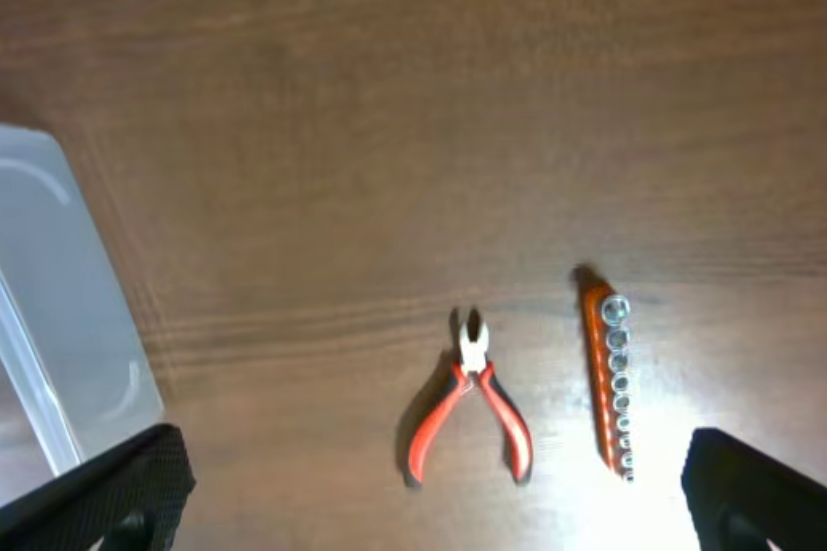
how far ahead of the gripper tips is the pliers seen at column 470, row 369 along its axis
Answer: 17.4 cm.
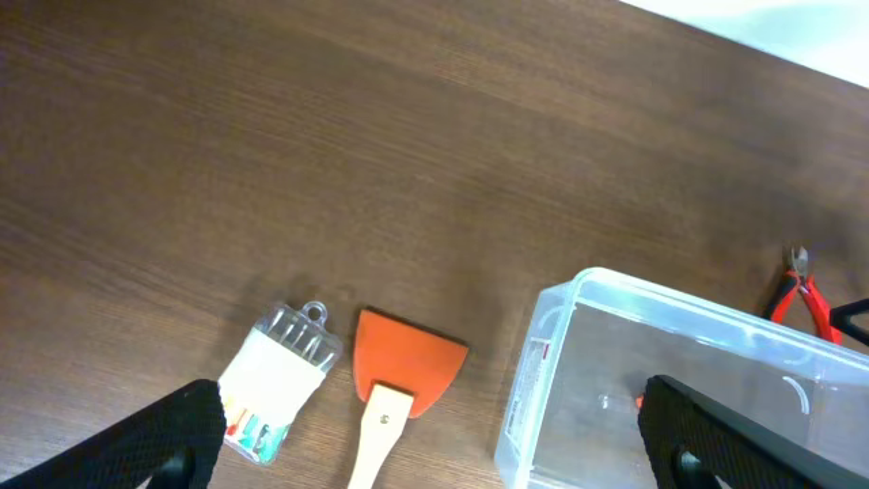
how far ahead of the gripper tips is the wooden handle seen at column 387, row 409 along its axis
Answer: 19.0 cm.
